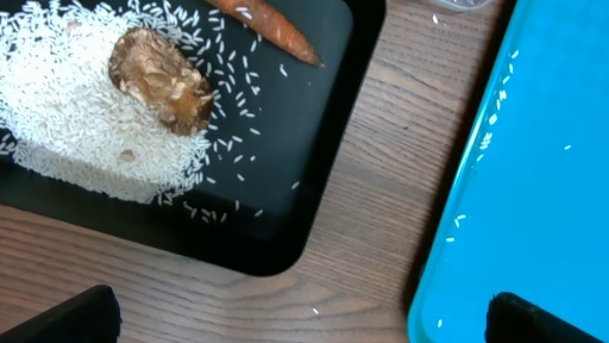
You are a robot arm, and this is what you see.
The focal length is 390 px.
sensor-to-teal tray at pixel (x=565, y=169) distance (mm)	275
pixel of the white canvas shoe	Not found.
